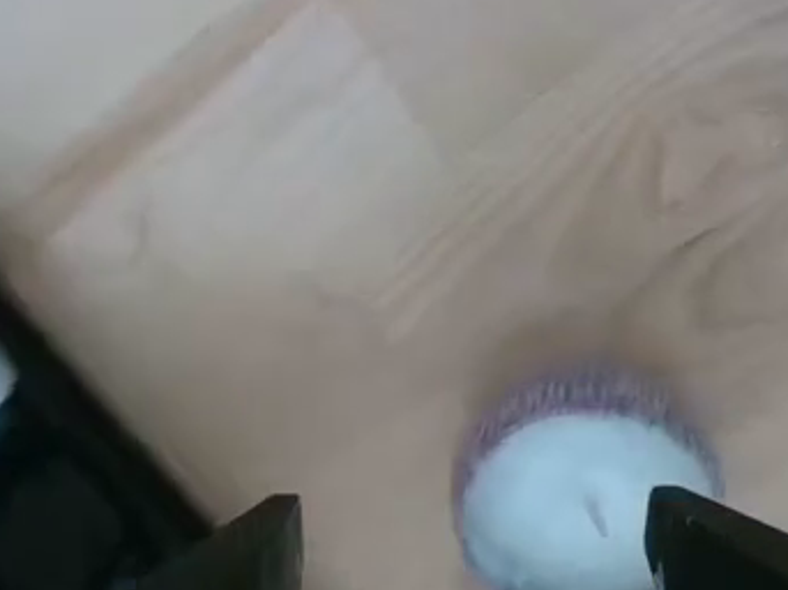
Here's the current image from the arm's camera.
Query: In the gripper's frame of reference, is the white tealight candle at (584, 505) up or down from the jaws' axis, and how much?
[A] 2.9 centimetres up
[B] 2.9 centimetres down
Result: B
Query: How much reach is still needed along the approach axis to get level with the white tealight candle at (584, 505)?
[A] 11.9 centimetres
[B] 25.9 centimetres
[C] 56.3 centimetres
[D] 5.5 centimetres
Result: D
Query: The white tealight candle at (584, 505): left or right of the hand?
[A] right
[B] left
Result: A
